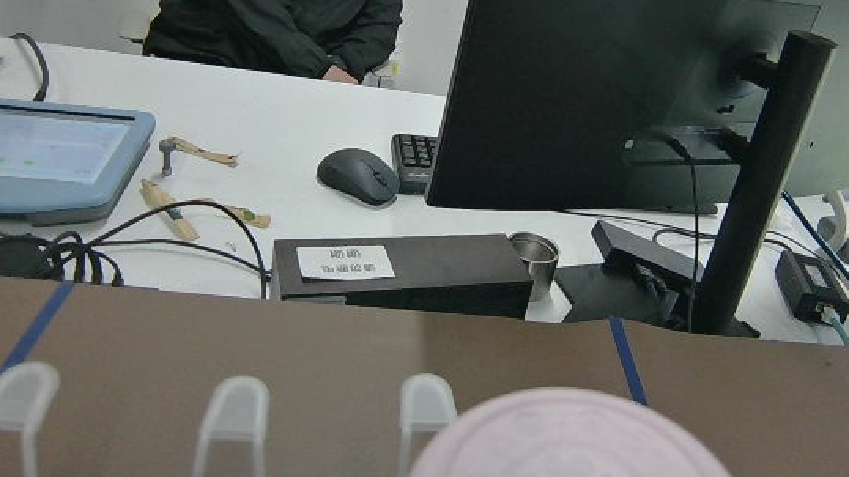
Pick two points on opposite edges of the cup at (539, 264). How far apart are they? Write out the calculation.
Real span ≈ 6.1 cm
Opposite edges: (529, 233), (549, 290)
Apparent span = √((549 − 529)² + (290 − 233)²) = 60 px
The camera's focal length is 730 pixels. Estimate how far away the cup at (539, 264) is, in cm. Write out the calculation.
Distance from the camera = focal length × real span / apparent span = 730 × 6.1 / 60 = 74.2 cm
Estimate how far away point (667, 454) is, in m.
0.130
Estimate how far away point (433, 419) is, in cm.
25.1
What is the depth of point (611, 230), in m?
0.789
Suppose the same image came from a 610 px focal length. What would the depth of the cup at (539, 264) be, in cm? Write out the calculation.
Distance from the camera = focal length × real span / apparent span = 610 × 6.1 / 60 = 62.0 cm
